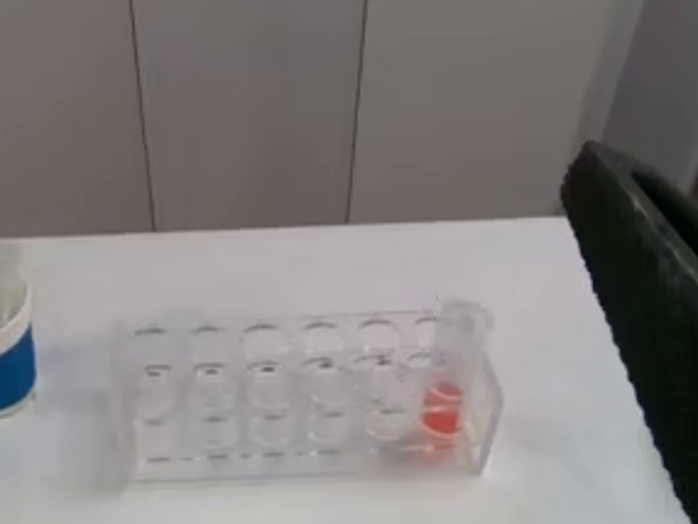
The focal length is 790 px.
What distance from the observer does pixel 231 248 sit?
679 millimetres

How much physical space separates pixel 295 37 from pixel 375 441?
978 mm

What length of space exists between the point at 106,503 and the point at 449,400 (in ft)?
0.730

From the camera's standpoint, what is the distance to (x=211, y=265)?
0.662 m

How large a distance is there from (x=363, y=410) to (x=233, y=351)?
8.8 centimetres

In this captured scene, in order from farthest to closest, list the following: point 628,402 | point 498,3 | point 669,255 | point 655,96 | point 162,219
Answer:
point 162,219
point 655,96
point 498,3
point 628,402
point 669,255

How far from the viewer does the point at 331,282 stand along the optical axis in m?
0.657

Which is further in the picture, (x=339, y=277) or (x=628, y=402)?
(x=339, y=277)

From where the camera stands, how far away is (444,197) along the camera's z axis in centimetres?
148.5

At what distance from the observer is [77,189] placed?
1.438 m

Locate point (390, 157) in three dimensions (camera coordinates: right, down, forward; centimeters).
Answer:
(7.1, -19.1, 147.7)

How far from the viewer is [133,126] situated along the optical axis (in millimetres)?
1411

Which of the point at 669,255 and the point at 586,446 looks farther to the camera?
the point at 586,446

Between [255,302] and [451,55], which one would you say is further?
[451,55]

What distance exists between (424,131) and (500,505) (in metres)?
0.963

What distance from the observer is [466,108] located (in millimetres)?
1352

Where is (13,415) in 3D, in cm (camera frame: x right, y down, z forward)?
(-23.5, 10.9, 53.5)

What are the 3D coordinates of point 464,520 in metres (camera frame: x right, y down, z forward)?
(0.066, 0.155, 0.517)

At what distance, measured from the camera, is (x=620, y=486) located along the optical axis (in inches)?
21.55

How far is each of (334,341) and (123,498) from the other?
168 millimetres

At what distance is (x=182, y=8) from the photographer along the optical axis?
1.272m

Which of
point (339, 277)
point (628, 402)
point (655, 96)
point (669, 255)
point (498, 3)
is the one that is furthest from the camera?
point (655, 96)

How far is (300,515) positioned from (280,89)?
102.9 cm
